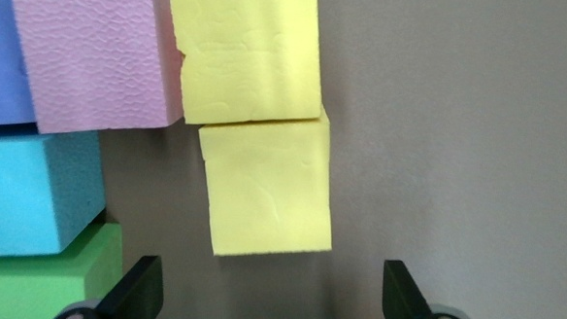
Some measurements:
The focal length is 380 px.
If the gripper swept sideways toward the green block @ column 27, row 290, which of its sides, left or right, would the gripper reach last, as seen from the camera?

Left

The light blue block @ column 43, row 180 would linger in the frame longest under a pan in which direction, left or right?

Left

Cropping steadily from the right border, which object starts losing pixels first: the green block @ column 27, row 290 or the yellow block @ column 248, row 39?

The yellow block

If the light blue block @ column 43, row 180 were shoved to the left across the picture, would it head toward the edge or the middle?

The edge

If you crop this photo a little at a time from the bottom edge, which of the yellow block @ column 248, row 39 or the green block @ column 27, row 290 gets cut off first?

The green block

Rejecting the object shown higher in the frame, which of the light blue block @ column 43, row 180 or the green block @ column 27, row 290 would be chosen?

The green block

